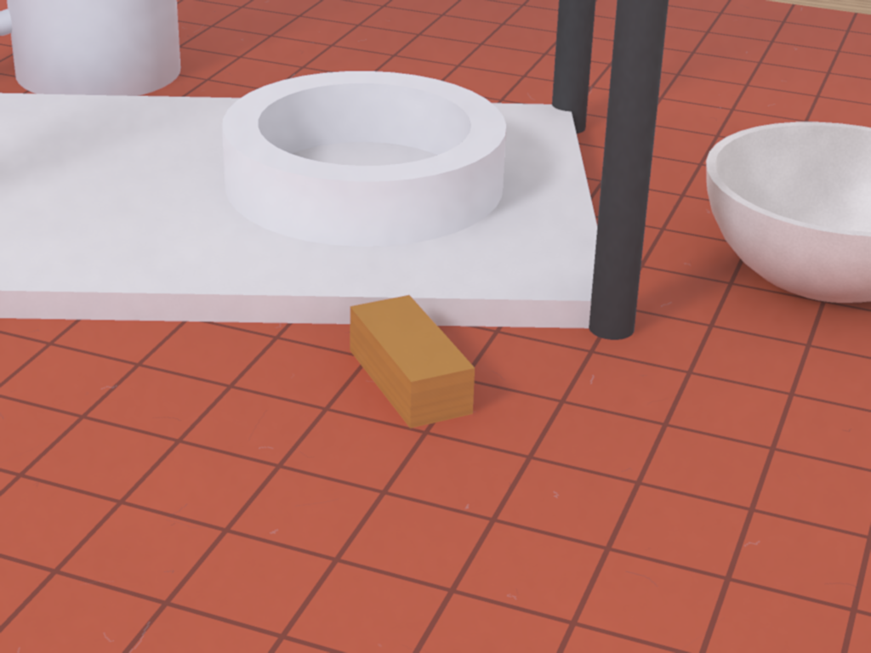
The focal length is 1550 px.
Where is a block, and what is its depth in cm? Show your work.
Location: (412, 360)
Endpoints: (378, 385), (444, 334)
Span in the image = sqrt((444 - 378)**2 + (385 - 334)**2) = 83 px
Real span ~ 2.5 cm
Distance from the camera = focal length * real span / span in the image = 1550 * 2.5 / 83 = 46.7 cm
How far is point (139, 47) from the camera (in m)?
0.650
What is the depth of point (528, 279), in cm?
50.5
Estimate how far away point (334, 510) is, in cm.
41.1
